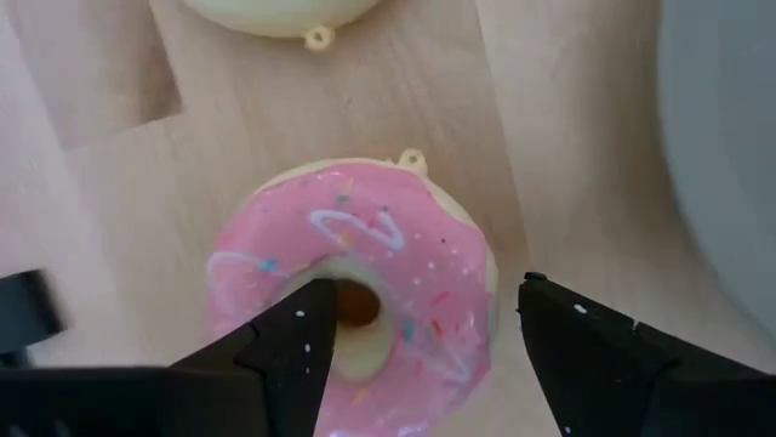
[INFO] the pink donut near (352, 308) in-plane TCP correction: left: 0.021 m, down: 0.004 m
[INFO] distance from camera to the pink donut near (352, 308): 0.106 m
